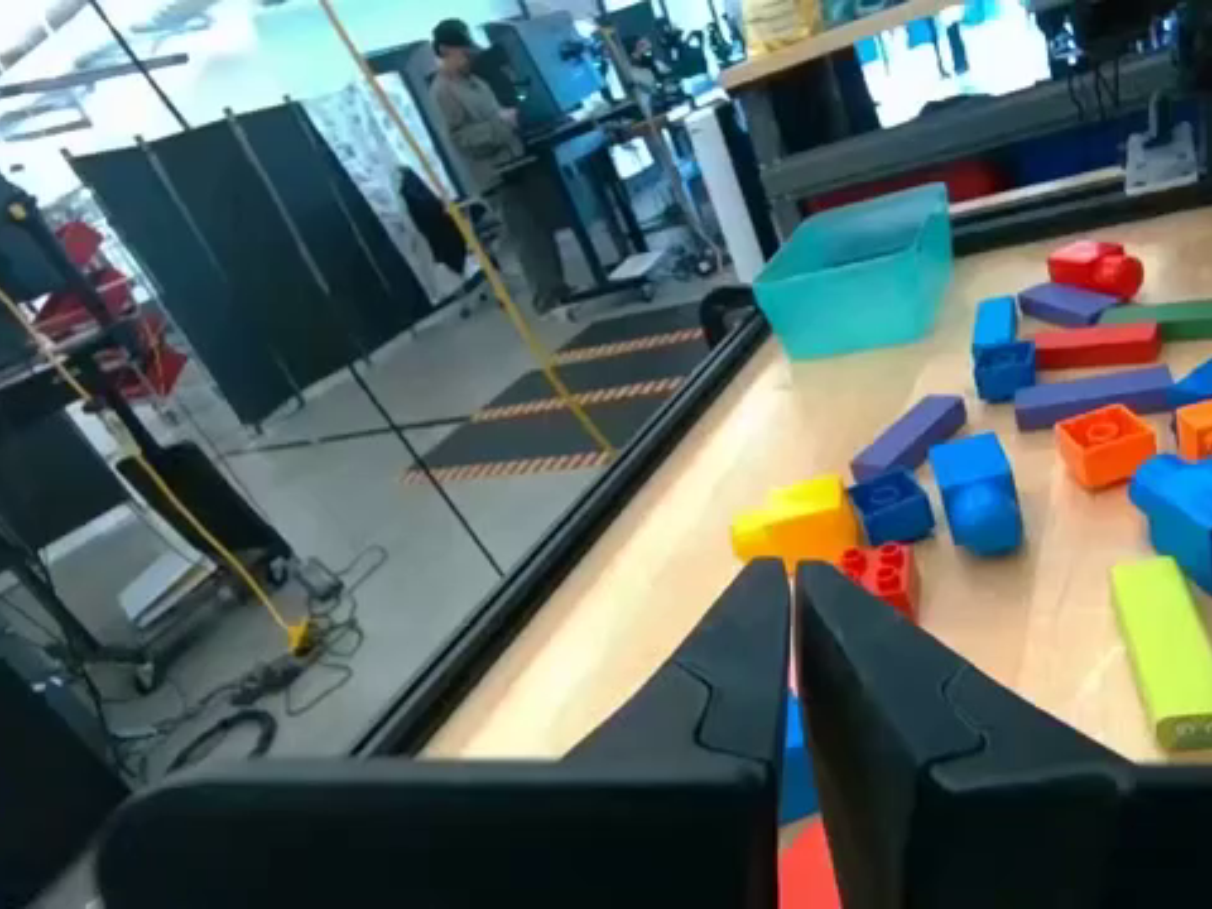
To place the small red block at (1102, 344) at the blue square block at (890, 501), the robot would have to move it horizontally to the left in the image.
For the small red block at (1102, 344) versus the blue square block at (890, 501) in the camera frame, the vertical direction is up.
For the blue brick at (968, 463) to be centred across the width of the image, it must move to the left.
